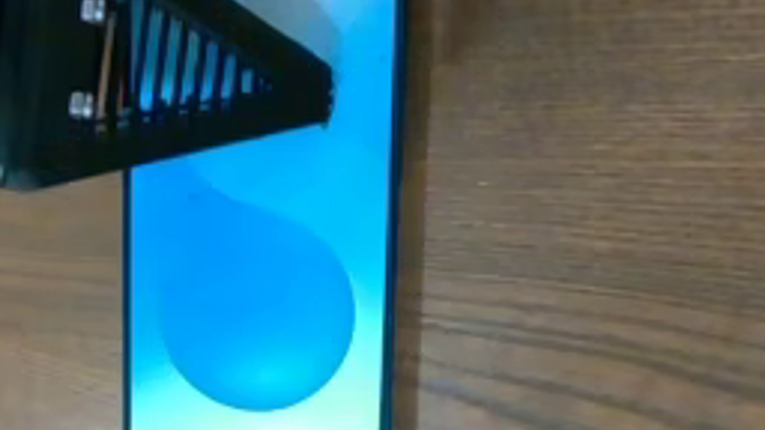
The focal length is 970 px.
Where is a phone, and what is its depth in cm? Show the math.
Position in the image: (264, 219)
Opposite edges: (125, 211), (394, 220)
Size in the image = √((394 − 125)² + (220 − 211)²) = 269 px
Physical size ≈ 7.9 cm
Distance from the camera = focal length × physical size ÷ size in the image = 970 × 7.9 ÷ 269 = 28.5 cm
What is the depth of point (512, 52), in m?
0.242
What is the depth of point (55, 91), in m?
0.217
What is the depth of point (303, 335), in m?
0.273
